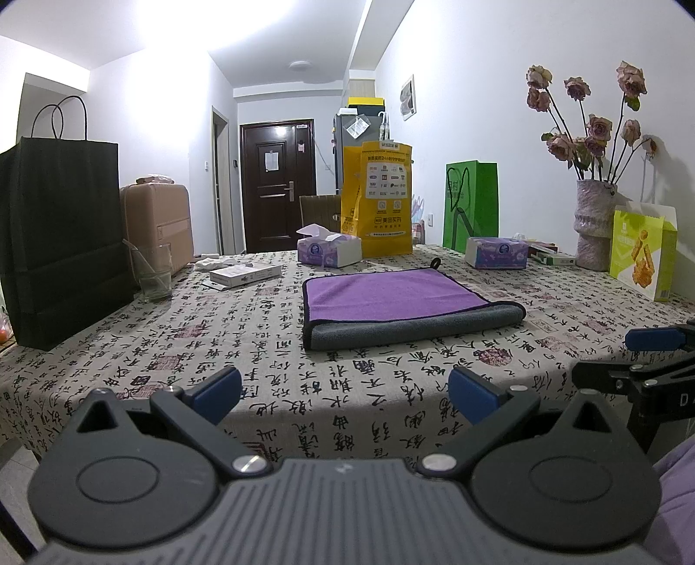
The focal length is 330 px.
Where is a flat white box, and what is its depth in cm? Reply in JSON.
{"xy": [245, 274], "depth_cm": 63.9}
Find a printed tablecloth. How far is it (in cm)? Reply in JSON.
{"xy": [260, 348], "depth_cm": 37.1}
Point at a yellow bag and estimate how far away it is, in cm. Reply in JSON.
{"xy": [384, 200], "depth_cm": 80.4}
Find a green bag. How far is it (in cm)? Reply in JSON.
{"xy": [471, 204], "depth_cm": 83.5}
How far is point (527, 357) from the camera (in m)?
0.316
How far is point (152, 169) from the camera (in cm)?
255.7
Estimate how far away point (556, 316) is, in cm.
41.8
